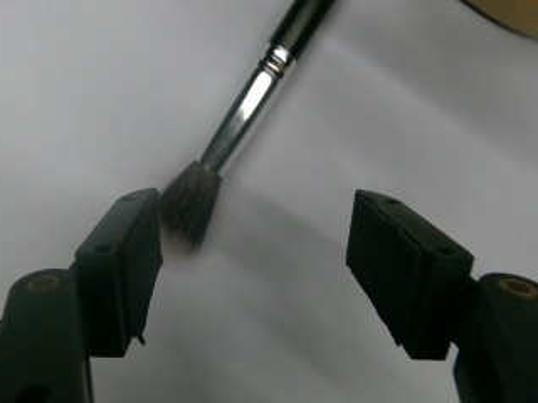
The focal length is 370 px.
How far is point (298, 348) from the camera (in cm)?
13.8
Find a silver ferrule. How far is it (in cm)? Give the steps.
Location: (249, 106)
Edge pixels: (210, 168), (284, 50)
Span in pixels = sqrt((284 - 210)**2 + (168 - 50)**2) = 139 px
Actual span ~ 4.6 cm
Distance from the camera = focal length * actual span / span in pixels = 370 * 4.6 / 139 = 12.2 cm
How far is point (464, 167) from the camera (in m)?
0.130
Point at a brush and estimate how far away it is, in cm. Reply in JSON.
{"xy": [190, 195], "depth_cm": 12.7}
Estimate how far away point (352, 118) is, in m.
0.130
